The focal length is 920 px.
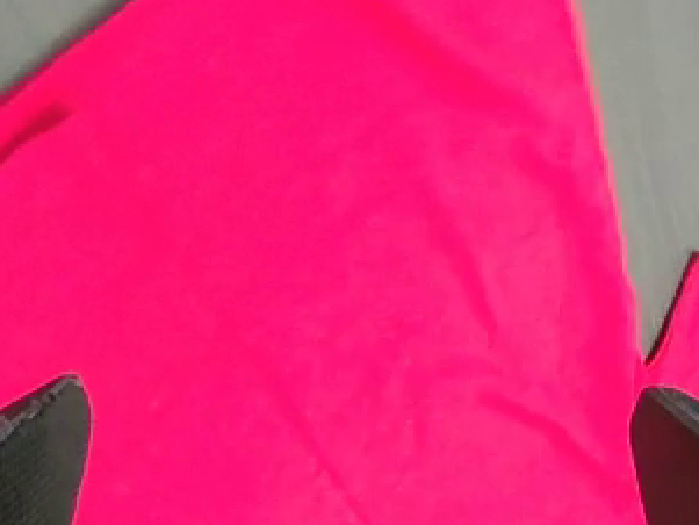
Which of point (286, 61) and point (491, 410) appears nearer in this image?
point (286, 61)

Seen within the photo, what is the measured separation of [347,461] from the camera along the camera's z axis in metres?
0.398

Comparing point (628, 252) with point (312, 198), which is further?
point (628, 252)

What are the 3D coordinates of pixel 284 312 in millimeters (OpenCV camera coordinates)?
(-24, 19, 349)

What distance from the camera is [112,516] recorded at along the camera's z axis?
31.1 cm

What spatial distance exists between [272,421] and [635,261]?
298mm

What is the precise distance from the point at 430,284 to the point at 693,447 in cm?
29.4

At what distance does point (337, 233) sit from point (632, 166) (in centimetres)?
24.7

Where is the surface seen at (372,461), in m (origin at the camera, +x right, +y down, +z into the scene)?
(0.011, 0.090, 0.413)

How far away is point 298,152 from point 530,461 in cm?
27.3

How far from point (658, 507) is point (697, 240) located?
53.6cm

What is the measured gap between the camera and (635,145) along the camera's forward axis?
20.81 inches

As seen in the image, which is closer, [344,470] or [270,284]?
[270,284]

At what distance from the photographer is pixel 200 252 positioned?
313 mm

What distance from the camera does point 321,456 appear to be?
0.385 metres

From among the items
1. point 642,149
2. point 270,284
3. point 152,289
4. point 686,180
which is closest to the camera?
point 152,289

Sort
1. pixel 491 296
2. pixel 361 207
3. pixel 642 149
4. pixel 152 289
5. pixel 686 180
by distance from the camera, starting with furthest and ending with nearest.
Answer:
pixel 686 180
pixel 642 149
pixel 491 296
pixel 361 207
pixel 152 289

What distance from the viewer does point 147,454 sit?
316 mm

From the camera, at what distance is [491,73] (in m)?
0.407

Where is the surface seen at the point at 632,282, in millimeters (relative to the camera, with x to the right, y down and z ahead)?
(179, 13, 567)

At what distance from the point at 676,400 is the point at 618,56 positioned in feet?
1.309

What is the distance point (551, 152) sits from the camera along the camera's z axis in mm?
458

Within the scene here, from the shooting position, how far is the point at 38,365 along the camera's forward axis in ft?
0.910
